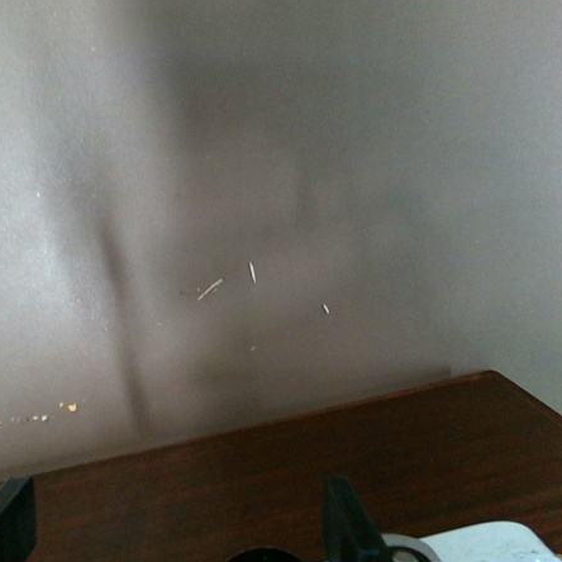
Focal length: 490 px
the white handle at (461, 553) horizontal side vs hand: right
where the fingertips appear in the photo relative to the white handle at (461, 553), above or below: above
